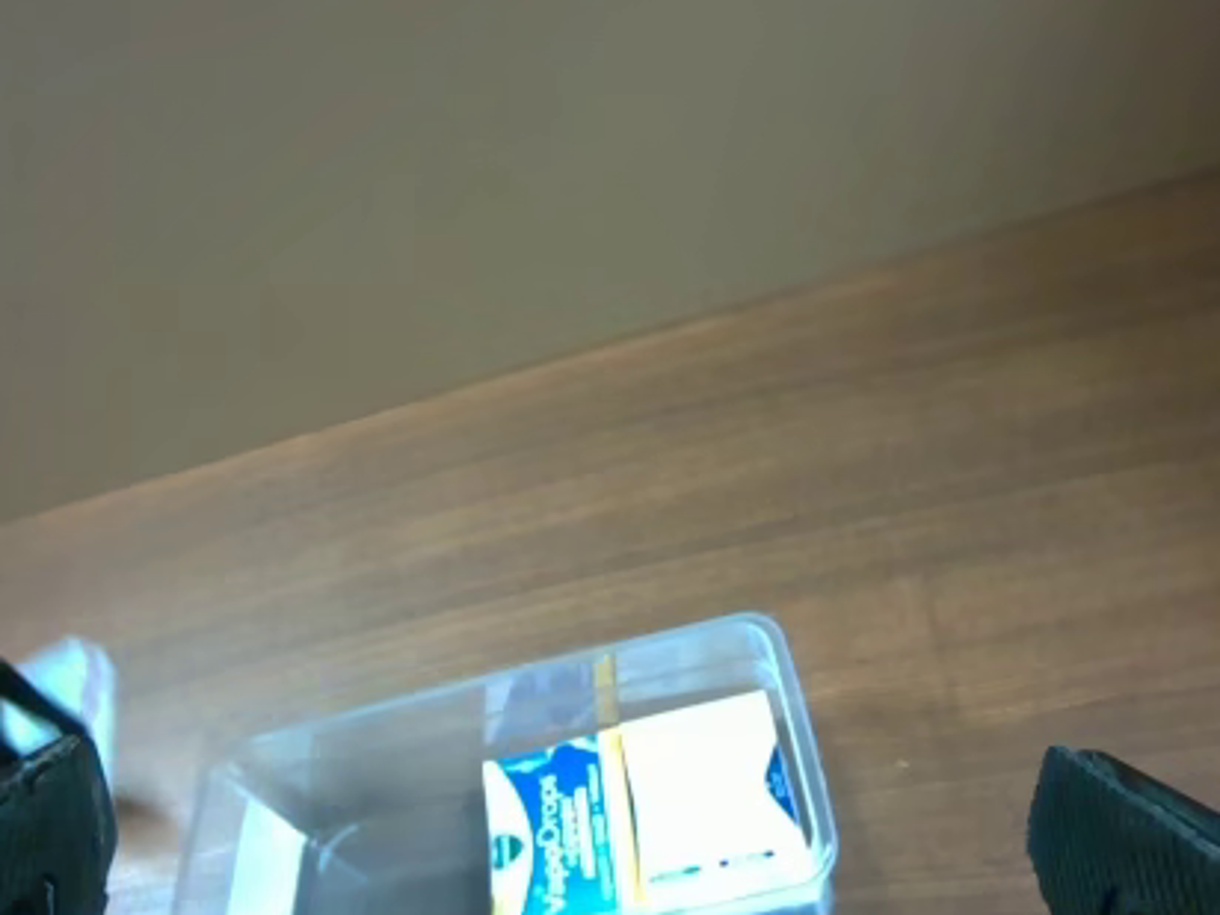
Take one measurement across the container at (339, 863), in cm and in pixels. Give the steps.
Actual size ≈ 33.6 cm
Opposite edges: (176, 911), (820, 763)
Size in pixels = sqrt((820 - 176)^2 + (911 - 763)^2) = 661 px
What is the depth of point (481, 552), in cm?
69.0
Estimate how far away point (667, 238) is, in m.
0.731
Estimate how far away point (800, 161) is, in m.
0.691
